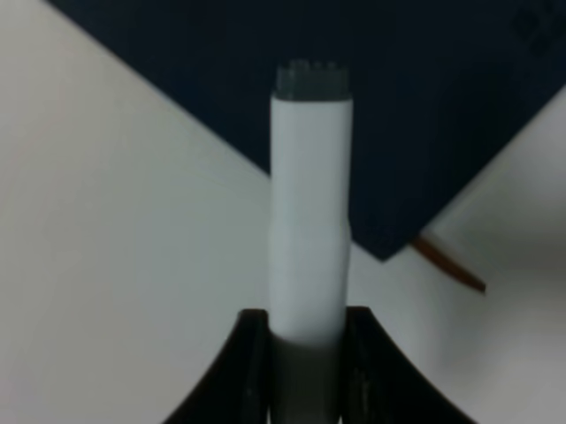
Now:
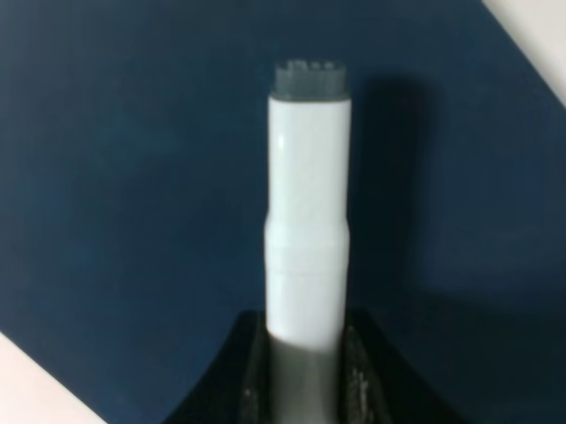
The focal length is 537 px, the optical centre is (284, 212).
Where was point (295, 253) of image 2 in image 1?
moved
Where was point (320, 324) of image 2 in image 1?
moved
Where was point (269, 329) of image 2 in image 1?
moved
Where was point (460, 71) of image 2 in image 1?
out of view
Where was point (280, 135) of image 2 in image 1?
moved
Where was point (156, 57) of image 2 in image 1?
out of view
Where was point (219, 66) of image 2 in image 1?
out of view
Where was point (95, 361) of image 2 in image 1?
[163, 57]
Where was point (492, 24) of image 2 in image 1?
out of view
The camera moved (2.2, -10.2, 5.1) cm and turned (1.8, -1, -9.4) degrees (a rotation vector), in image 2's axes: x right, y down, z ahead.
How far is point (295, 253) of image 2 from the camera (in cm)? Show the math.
Match in image 1: it moved, so can't triangulate
Estimated depth ~ 9.7 cm
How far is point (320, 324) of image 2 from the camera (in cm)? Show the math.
Match in image 1: it moved, so can't triangulate
Estimated depth ~ 10.1 cm
